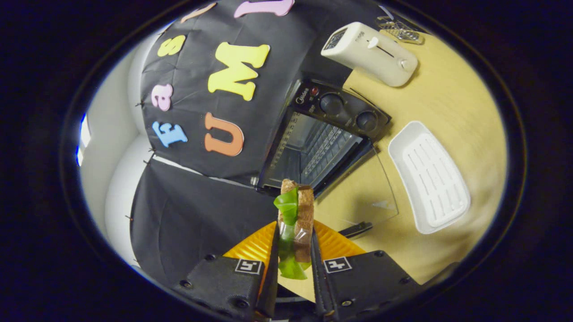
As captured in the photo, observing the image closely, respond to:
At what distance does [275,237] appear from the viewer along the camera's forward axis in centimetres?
11.2

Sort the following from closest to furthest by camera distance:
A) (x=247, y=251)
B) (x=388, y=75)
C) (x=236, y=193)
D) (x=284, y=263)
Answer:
(x=247, y=251) < (x=284, y=263) < (x=388, y=75) < (x=236, y=193)

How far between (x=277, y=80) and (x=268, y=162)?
19.78 inches

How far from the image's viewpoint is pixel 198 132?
814mm

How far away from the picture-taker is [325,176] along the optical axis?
1.121 ft

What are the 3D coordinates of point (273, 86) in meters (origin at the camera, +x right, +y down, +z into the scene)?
(-0.069, -0.424, 0.596)

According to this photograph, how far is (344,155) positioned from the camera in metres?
0.28

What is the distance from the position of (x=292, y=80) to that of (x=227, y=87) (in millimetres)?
340

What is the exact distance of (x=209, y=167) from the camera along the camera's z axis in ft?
3.42

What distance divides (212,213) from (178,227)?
0.44 meters

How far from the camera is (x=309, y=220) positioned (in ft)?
0.39

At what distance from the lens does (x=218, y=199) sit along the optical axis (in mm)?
959

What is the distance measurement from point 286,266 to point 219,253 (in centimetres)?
115.4

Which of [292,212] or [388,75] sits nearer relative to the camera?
[292,212]

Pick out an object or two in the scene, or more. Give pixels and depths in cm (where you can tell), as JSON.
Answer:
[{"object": "white toaster", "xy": [369, 51]}, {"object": "oven", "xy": [322, 138]}, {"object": "white ribbed tray", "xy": [430, 176]}, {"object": "wire rack", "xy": [400, 29]}, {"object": "lowered door", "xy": [358, 192], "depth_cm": 27.8}, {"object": "brown-bread sandwich", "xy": [296, 217], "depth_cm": 12.2}]

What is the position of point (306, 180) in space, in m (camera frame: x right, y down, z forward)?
(0.056, 0.052, 0.425)

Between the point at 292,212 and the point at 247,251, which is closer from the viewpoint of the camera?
the point at 247,251

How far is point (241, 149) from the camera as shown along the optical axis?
91.4 centimetres
